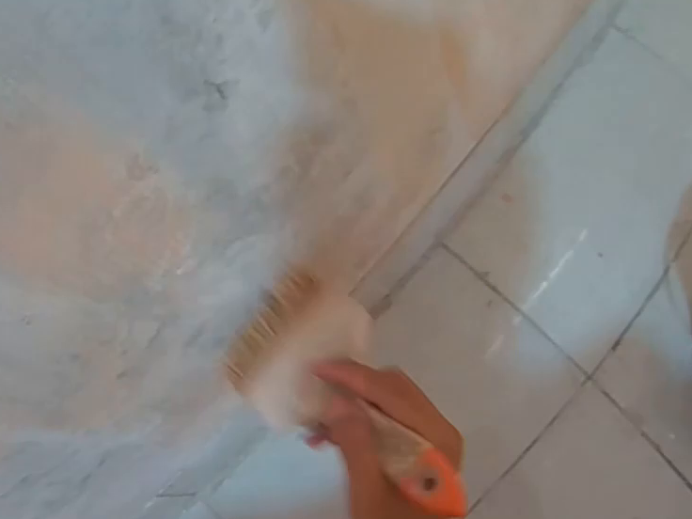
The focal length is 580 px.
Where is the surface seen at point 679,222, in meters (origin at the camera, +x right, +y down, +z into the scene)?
(0.390, -0.054, 0.587)

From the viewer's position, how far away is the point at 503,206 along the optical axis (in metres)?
0.64

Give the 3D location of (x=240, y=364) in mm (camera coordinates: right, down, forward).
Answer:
(-76, 76, 409)

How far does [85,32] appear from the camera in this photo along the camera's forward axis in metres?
0.19

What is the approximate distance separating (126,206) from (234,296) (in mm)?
144

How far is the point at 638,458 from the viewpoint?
52.9 centimetres

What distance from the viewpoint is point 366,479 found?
31.5 cm

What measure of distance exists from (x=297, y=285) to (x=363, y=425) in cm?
12.1

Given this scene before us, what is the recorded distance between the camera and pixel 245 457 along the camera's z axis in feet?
2.04

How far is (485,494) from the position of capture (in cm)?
55.7

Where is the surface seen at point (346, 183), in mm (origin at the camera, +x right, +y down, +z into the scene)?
(1, -55, 419)

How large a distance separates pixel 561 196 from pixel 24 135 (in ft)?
1.86

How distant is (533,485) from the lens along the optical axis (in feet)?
1.80

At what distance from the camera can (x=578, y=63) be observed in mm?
660

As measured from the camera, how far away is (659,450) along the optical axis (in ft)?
1.73
